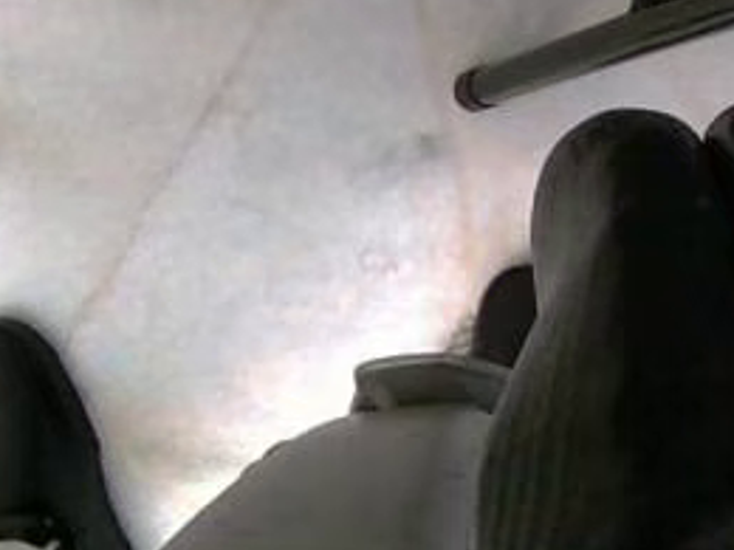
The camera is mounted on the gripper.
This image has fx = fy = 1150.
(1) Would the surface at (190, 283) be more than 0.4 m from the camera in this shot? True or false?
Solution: True.
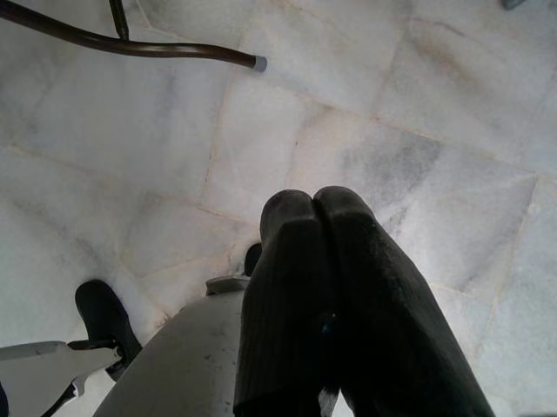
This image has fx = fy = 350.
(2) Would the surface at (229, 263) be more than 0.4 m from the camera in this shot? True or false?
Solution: True.
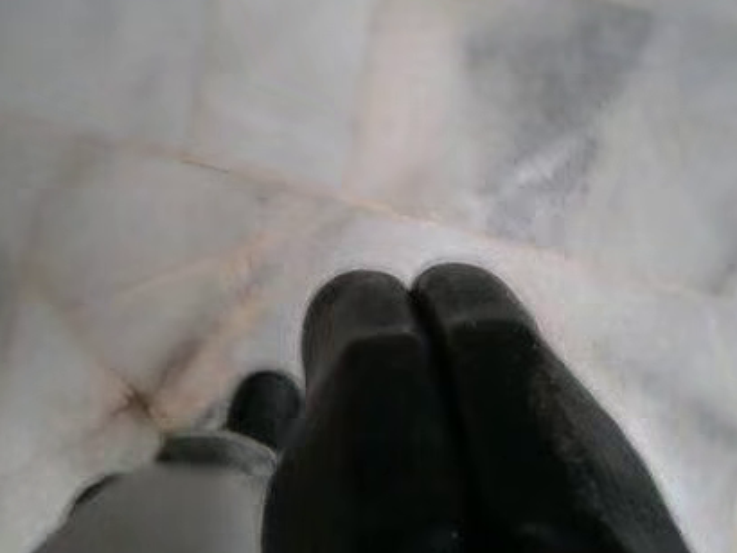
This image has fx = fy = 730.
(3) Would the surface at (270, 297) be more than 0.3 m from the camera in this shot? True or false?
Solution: True.
